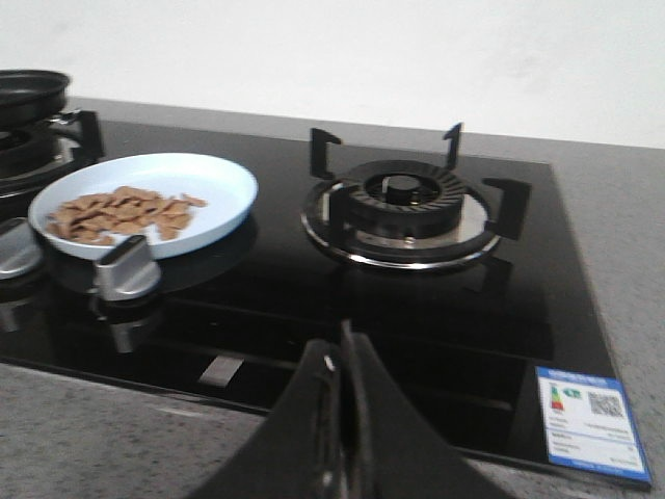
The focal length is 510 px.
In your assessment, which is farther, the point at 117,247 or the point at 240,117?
the point at 240,117

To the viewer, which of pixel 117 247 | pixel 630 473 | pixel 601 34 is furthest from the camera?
pixel 601 34

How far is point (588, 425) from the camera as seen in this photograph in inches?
10.63

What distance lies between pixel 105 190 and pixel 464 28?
1.508ft

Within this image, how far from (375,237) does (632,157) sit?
15.68 inches

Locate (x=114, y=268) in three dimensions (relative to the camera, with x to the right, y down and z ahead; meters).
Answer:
(-0.137, 0.020, 0.329)

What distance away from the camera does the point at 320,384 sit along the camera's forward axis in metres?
0.090

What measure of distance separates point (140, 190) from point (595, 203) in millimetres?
445

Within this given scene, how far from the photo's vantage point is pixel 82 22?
74.0 cm

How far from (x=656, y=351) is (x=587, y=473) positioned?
0.416ft

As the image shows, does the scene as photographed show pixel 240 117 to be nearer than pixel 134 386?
No

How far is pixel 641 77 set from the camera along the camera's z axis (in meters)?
0.621

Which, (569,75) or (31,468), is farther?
(569,75)

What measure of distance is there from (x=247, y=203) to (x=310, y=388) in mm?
360

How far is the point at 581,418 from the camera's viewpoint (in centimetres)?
27.4

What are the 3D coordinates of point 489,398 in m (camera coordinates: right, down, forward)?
(0.089, 0.089, 0.285)

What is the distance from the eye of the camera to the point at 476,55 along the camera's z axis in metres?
0.649

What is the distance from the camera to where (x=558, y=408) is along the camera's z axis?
0.280 meters

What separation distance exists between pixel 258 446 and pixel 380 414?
0.064 feet

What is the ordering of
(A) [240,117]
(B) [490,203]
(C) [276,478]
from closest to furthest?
(C) [276,478] < (B) [490,203] < (A) [240,117]

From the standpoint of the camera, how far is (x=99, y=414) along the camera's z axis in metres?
0.279

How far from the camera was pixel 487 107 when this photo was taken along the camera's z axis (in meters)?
0.680

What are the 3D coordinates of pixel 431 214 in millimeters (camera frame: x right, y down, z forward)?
(83, -18, 412)
